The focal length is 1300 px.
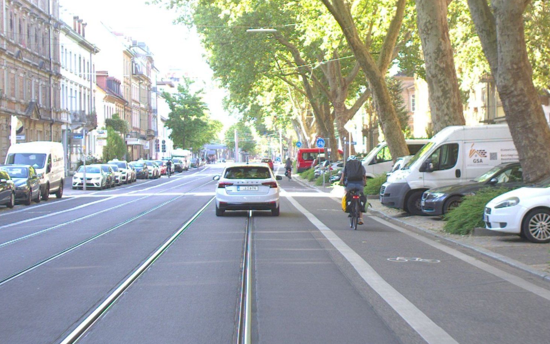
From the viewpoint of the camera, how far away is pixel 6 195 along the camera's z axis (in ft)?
146

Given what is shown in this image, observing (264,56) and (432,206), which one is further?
(264,56)

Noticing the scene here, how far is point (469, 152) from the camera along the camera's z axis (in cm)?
3480

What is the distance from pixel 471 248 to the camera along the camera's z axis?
23.5m

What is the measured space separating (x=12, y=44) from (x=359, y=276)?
62974 millimetres

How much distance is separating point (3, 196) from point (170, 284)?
1182 inches

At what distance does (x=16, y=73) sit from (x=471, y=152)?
1960 inches

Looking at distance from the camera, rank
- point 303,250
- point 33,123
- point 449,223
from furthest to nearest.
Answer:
point 33,123 → point 449,223 → point 303,250

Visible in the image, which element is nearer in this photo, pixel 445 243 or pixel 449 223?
pixel 445 243

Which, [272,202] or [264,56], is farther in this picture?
[264,56]

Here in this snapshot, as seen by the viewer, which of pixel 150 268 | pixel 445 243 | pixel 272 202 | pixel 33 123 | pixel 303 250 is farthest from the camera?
pixel 33 123

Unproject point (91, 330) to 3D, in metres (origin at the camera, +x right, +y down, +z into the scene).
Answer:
(-1.61, 1.38, 11.41)

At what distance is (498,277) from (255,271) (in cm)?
327

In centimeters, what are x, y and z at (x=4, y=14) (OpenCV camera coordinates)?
(-1567, -903, 7491)

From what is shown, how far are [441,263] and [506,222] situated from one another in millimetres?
4262

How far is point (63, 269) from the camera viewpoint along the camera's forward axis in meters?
18.2

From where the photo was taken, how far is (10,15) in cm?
7806

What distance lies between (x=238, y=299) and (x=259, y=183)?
1957cm

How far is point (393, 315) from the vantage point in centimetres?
1283

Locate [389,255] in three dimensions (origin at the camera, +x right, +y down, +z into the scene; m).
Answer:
(1.85, 1.34, 20.91)

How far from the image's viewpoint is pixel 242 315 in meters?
12.6

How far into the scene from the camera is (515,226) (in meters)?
23.1

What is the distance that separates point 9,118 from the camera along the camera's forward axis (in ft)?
252
